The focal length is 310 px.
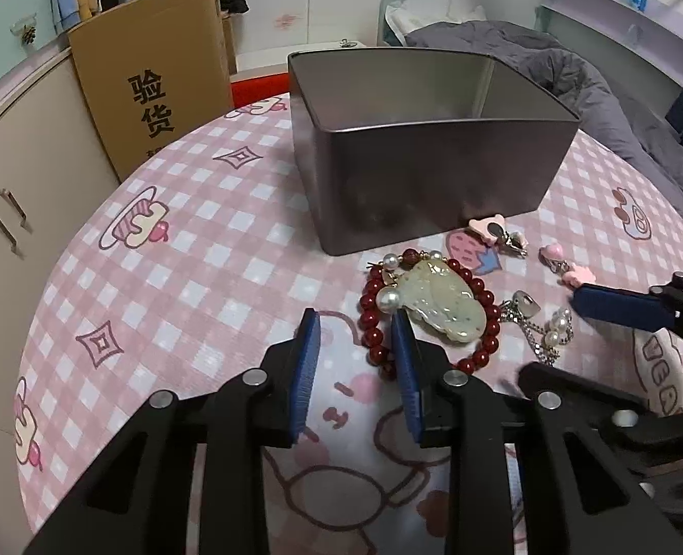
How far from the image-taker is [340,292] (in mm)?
140

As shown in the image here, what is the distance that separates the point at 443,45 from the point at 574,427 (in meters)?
1.418

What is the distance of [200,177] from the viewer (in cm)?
18.1

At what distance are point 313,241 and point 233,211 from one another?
0.051m

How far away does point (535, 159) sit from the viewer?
0.424 ft

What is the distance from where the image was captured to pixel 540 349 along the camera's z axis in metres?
0.122

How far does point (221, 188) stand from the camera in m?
0.175

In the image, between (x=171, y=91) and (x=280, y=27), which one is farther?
(x=280, y=27)

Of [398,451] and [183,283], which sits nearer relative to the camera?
[398,451]

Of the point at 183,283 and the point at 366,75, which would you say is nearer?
the point at 183,283

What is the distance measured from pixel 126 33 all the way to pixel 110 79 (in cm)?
14.8

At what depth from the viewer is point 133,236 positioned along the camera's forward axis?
0.155 m

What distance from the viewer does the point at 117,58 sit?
53.3cm

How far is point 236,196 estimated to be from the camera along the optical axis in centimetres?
17.2

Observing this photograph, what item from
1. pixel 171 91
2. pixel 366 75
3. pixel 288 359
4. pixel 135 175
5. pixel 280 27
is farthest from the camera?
pixel 280 27

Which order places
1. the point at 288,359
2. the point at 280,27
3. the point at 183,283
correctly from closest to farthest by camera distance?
the point at 288,359 < the point at 183,283 < the point at 280,27

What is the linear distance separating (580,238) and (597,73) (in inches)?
39.24

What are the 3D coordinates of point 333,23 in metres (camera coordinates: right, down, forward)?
(-0.056, -1.242, 1.183)

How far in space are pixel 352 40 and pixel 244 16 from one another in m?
0.576

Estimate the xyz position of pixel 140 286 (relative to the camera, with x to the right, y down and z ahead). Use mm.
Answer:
(-102, 7, 138)

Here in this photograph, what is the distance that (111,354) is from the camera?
0.117 metres

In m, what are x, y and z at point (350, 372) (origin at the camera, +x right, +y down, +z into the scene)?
(0.003, 0.037, 0.120)

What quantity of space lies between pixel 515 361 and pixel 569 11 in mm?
2235
